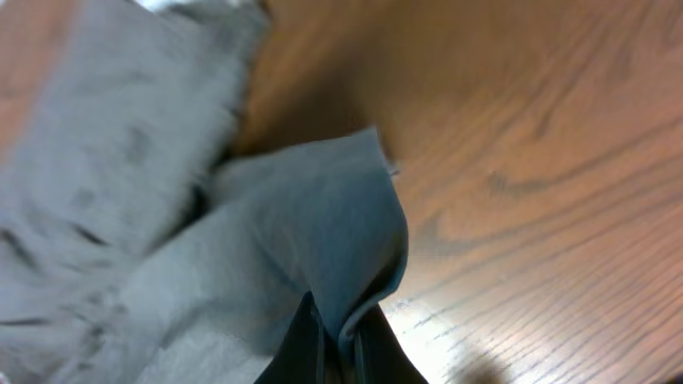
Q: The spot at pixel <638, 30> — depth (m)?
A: 0.264 meters.
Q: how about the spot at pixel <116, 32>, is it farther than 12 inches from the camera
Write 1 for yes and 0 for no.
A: 1
